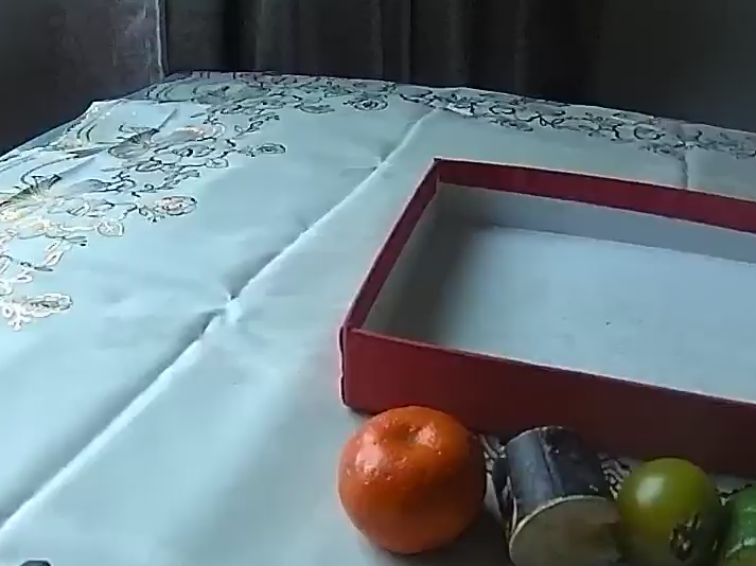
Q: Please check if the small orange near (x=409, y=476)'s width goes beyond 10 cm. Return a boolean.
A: False
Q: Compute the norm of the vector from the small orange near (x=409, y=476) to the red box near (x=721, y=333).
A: About 20.0 cm
